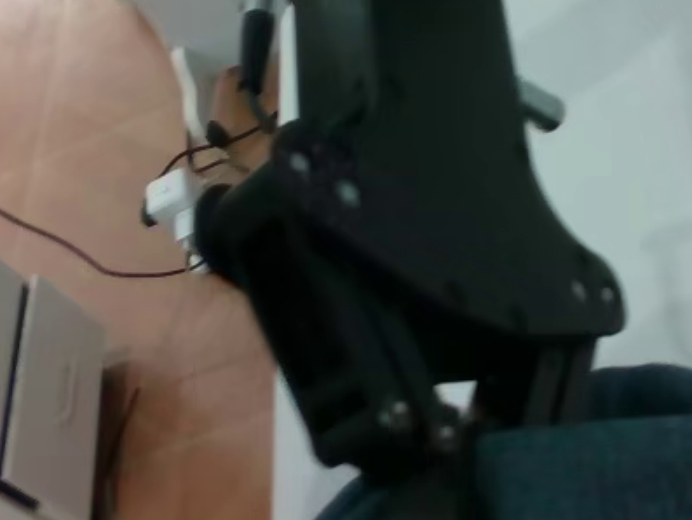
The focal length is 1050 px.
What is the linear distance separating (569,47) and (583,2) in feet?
0.115

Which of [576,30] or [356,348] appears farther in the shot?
[576,30]

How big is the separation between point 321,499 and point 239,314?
1212mm

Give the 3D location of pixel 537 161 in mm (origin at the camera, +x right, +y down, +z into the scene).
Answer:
(98, -51, 534)

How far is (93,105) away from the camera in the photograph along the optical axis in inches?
85.31

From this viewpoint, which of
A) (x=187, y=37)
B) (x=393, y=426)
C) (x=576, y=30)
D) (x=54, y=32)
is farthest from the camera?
(x=54, y=32)

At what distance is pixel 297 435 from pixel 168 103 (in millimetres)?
1634

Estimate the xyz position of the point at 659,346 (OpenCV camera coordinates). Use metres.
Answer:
(0.132, 0.037, 0.439)

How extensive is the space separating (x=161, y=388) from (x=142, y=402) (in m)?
0.035

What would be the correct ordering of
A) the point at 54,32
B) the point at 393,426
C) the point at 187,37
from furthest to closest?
the point at 54,32
the point at 187,37
the point at 393,426

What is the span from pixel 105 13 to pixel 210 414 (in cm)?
113.6

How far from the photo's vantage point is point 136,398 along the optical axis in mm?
1671

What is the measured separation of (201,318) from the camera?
1709 mm

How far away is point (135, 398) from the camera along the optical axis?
1.673m

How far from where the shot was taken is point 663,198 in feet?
1.581

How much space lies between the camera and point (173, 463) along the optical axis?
61.66 inches

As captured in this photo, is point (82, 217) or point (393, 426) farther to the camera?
point (82, 217)

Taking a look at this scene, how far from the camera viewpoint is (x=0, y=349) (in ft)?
4.882

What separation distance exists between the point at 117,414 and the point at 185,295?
21.5cm

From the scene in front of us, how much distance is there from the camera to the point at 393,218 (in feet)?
0.570

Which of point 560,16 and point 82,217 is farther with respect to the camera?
point 82,217

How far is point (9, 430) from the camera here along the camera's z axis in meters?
1.435

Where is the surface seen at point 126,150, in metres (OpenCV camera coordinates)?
(-0.413, -0.207, 2.031)
